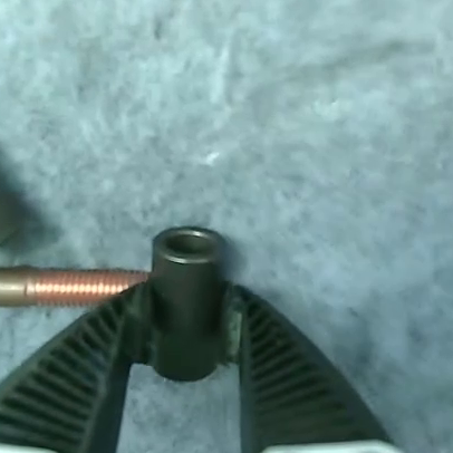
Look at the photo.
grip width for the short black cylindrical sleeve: 0.7 inches
